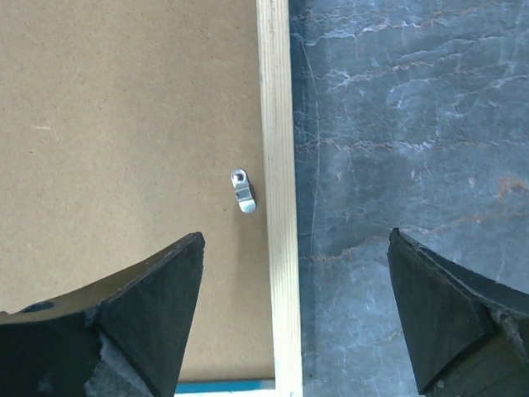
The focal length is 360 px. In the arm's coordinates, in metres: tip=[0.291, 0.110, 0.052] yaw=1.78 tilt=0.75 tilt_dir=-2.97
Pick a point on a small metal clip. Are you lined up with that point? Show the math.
Small metal clip: at (238, 177)
Spot straight below the gripper: (293, 221)
Offset right in the picture ≈ -0.029 m
Offset up in the picture ≈ 0.023 m
Picture right, in the arm's axes = (cos(yaw), sin(yaw)) = (cos(1.78), sin(1.78)) = (-0.208, 0.978)
Picture up, in the arm's axes = (-sin(yaw), cos(yaw)) = (-0.978, -0.208)
Move = offset right × picture right + offset up × picture up = -0.029 × (-0.208, 0.978) + 0.023 × (-0.978, -0.208) = (-0.016, -0.033) m
Goal = tip + move = (0.291, 0.110) + (-0.016, -0.033) = (0.275, 0.077) m
Length of the move = √((-0.016)² + (-0.033)²) = 0.037 m
Lined up (within 0.02 m)? 0.037 ≥ 0.02, so no
